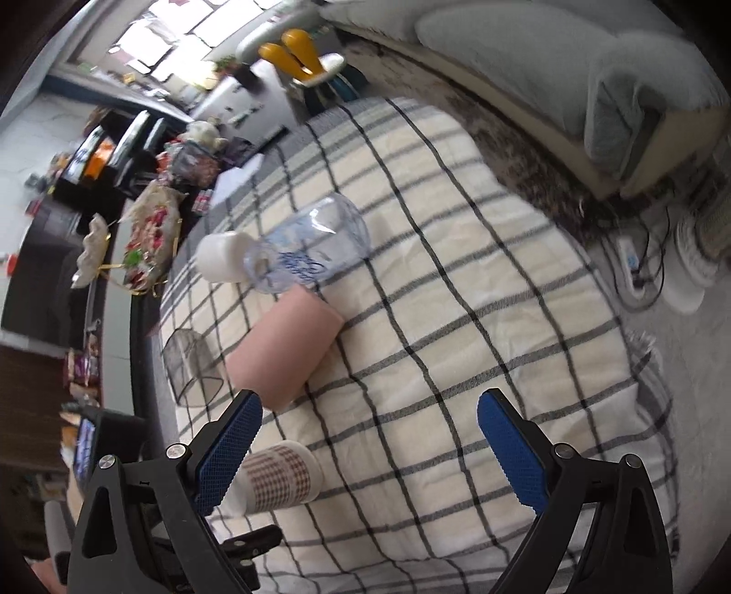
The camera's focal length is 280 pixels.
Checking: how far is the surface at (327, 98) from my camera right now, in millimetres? Somewhere near 1057 mm.
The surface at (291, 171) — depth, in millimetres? 360 mm or so.
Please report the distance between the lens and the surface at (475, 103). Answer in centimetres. Roughly 82.8 cm from the viewpoint.
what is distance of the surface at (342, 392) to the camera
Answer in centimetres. Maybe 25.9 cm.
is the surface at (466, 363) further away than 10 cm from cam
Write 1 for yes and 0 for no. 1
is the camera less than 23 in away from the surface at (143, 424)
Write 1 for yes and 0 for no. 0
